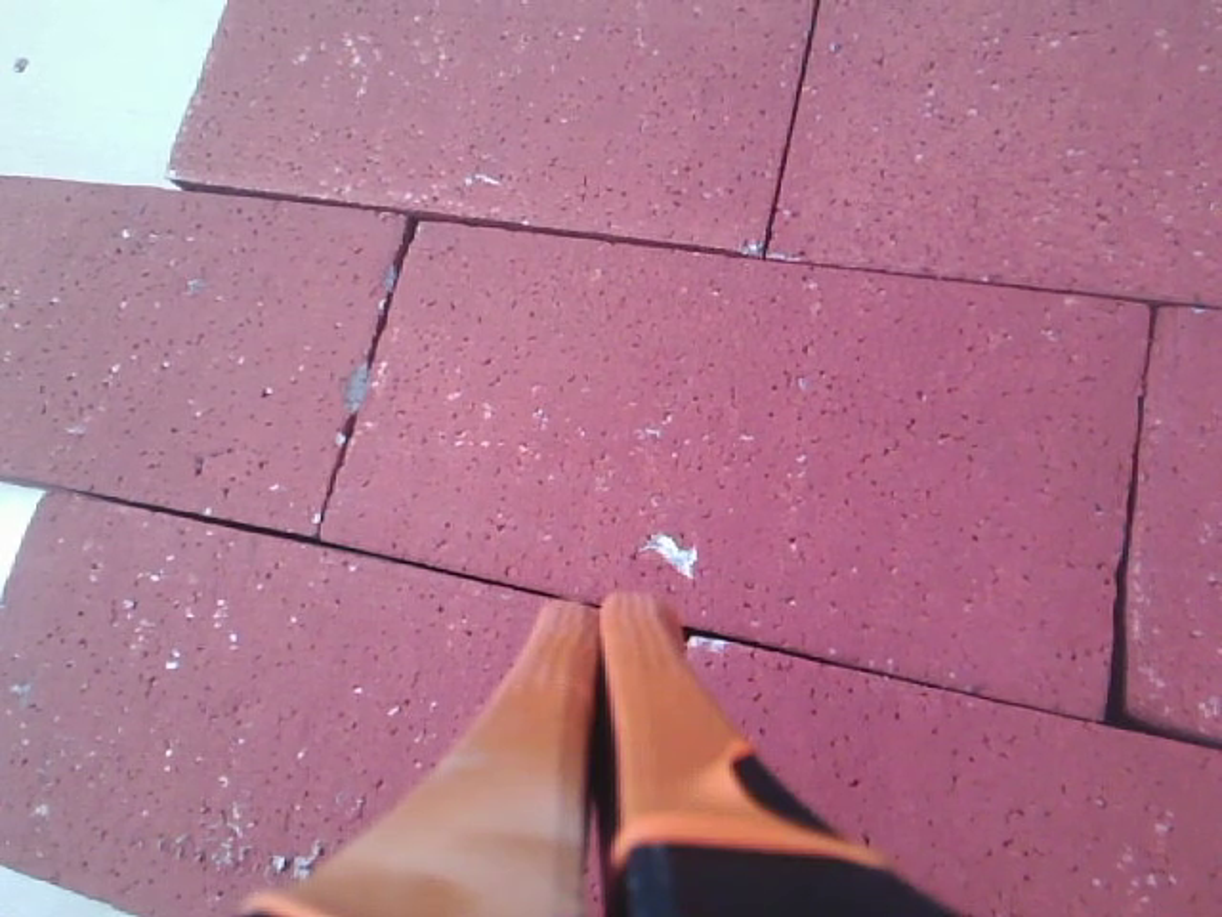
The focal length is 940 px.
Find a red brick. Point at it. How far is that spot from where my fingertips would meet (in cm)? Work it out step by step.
Where the fingertips would meet: at (604, 668), depth ≈ 12.0 cm
Red brick: at (888, 459), depth ≈ 27.6 cm
Ahead = object depth − fingertip depth = 27.6 − 12.0 = 15.6 cm
Right of the fingertips ≈ 8.2 cm
Down from the fingertips ≈ -2.0 cm
Straight-line distance = √(ahead² + right² + down²) = √(15.6² + 8.2² + (-2.0)²) = 17.7 cm
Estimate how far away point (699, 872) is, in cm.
6.4
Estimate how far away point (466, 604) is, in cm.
29.3
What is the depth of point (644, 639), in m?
0.103
